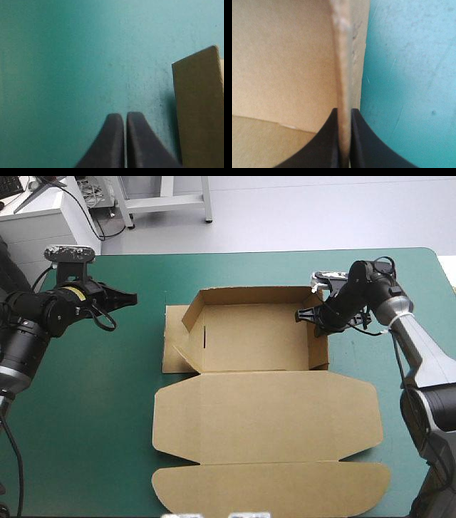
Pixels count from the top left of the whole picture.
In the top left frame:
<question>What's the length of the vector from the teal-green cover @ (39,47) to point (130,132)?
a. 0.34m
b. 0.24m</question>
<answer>a.</answer>
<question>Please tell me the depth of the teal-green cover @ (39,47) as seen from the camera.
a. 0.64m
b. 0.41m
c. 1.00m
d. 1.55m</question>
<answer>b.</answer>
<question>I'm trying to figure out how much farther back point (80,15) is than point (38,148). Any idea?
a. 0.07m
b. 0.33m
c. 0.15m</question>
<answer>a.</answer>
